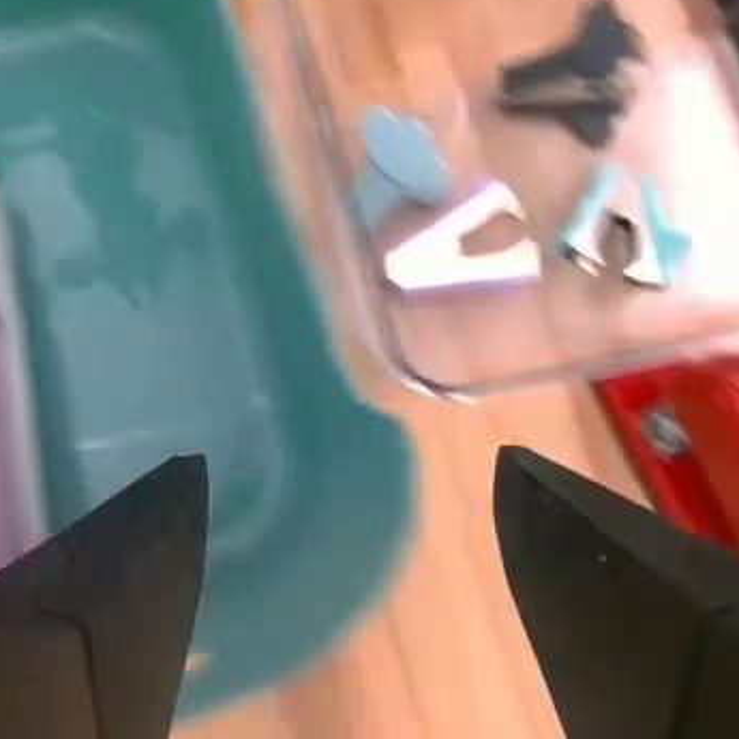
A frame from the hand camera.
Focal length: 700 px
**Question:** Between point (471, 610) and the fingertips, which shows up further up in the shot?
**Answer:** the fingertips

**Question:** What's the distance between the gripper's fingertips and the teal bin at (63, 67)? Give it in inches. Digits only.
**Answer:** 10.0

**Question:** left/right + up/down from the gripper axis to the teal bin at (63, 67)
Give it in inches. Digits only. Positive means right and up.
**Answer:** -4.2, 2.7

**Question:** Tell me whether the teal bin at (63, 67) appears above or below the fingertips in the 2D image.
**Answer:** above

